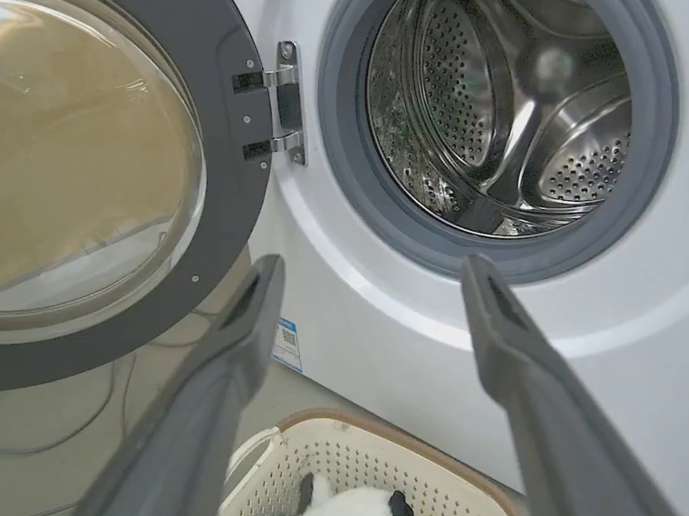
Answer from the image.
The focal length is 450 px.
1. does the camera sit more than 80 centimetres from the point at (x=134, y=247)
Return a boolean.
False
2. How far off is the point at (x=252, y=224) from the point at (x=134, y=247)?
14.3 centimetres.
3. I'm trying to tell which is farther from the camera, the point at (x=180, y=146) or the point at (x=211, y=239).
The point at (x=211, y=239).
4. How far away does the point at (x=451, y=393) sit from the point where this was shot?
56.3 centimetres.
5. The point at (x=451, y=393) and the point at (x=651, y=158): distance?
35.7 centimetres.
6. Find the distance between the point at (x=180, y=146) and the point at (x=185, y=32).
10.5 centimetres.
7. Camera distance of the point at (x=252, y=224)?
53.3 centimetres.
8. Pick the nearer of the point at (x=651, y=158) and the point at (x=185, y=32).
The point at (x=651, y=158).
